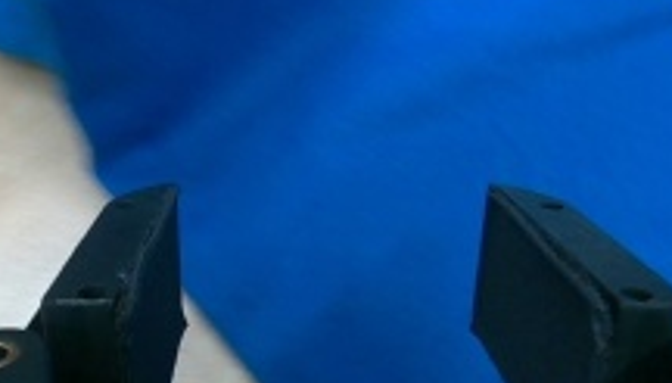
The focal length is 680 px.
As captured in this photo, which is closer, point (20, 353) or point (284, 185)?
point (20, 353)

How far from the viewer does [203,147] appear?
14.9 cm

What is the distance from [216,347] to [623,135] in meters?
0.10

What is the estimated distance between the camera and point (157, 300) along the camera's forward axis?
0.09 metres

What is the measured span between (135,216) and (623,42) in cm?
12.4

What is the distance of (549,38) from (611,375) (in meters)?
0.11

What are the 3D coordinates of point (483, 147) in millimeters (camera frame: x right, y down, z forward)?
(32, -9, 150)

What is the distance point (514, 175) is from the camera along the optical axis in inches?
5.82

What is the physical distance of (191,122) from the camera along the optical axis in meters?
0.15

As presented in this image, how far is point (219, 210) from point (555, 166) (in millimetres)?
72

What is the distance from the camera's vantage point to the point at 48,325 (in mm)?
70

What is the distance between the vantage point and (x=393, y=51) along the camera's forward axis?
6.36 inches

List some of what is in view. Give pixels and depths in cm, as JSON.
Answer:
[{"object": "blue cloth", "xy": [549, 110], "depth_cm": 15.5}]

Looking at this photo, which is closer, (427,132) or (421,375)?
(421,375)

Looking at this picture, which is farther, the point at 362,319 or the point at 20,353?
the point at 362,319

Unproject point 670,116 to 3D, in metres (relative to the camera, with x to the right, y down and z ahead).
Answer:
(0.073, -0.016, 0.156)

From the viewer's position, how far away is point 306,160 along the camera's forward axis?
0.485 feet

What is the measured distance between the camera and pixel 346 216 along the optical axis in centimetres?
14.2
